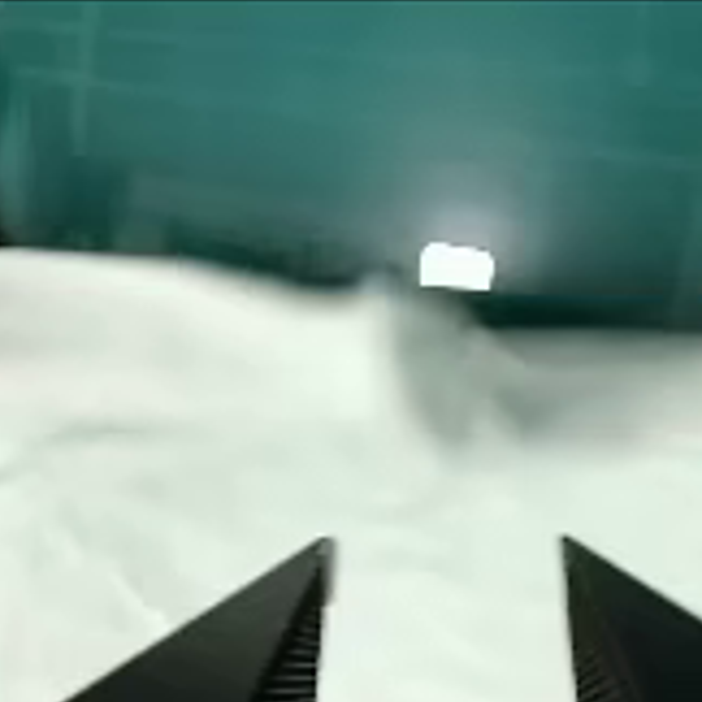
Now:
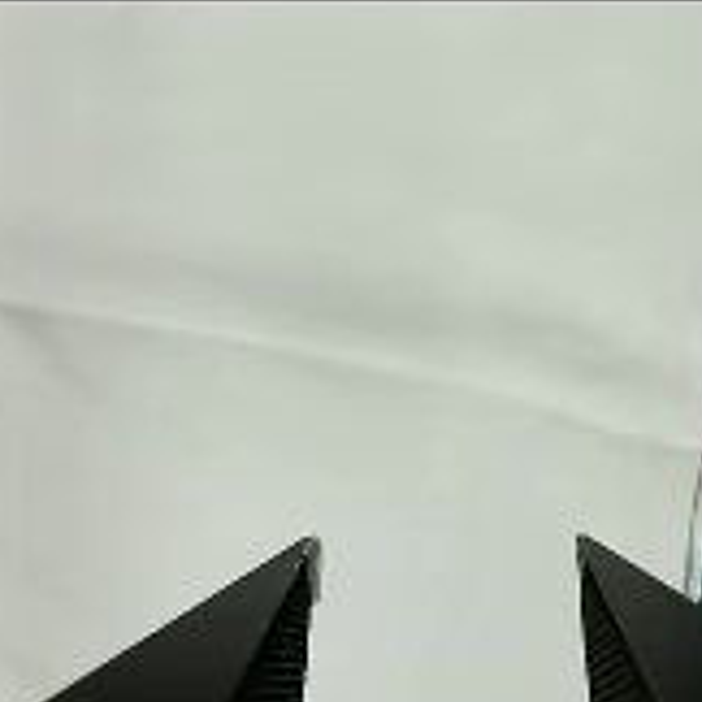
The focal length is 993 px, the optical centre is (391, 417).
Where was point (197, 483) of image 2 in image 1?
out of view
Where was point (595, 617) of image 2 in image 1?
on the gripper
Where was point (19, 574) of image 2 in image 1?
out of view
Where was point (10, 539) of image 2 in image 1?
out of view
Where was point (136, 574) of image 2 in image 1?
out of view
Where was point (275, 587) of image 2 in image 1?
on the gripper
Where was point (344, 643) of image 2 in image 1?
out of view
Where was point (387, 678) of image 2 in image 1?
out of view
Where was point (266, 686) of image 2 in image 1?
on the gripper
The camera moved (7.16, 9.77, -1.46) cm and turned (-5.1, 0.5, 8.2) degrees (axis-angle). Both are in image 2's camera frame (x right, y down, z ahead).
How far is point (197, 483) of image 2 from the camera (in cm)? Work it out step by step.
Same point in image 1: out of view, so can't triangulate
Depth by eye ≈ 37.5 cm
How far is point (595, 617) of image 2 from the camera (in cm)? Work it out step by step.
Same point in image 1: it moves with the camera, so can't triangulate
Depth by eye ≈ 15.4 cm
